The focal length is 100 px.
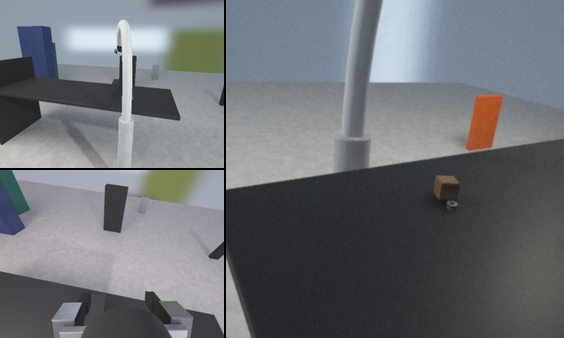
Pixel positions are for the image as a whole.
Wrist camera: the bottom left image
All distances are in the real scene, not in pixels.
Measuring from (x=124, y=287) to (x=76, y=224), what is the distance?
5.148ft

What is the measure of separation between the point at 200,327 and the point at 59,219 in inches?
98.73

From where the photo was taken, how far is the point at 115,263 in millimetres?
1434

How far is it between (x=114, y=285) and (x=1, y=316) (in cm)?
92.1

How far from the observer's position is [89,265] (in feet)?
4.498

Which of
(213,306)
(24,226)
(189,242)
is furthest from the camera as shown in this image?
(189,242)

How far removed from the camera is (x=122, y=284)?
121.2 cm

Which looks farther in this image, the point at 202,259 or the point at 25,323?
the point at 202,259

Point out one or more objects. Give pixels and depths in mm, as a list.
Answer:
- block [95,308]: 379 mm

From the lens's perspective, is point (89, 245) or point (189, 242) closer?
point (89, 245)

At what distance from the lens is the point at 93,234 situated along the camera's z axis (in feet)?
6.171

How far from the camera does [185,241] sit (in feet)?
6.524

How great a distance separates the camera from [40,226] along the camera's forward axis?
75.45 inches

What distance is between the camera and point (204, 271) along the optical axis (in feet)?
4.847

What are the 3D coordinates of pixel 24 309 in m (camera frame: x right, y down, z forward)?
(-0.358, 0.229, 0.420)

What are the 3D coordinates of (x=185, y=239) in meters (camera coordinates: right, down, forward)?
(1.474, -0.293, 2.045)

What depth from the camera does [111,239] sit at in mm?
1824

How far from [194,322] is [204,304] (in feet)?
3.219
